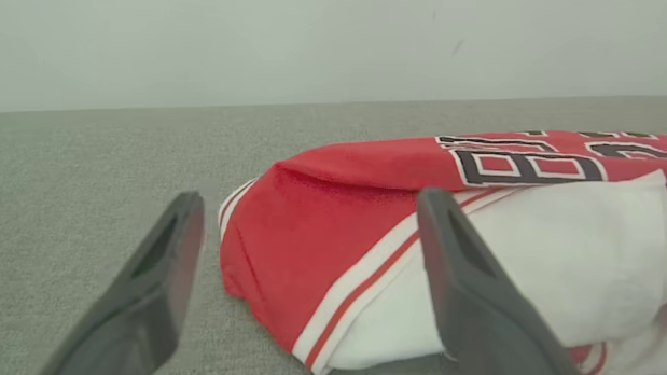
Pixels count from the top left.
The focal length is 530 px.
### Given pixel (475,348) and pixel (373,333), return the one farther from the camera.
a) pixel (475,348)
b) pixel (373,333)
b

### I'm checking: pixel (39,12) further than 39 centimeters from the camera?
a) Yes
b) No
a

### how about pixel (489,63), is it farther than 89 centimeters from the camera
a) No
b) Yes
a

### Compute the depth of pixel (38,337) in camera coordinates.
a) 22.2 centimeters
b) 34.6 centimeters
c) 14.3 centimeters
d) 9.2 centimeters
a

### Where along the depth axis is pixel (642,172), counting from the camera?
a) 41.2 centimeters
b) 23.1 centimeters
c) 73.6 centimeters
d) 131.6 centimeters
b

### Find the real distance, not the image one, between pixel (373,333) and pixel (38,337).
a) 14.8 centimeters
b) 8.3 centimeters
a

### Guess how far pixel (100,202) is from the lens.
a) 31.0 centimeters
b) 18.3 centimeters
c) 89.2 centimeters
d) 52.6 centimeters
a

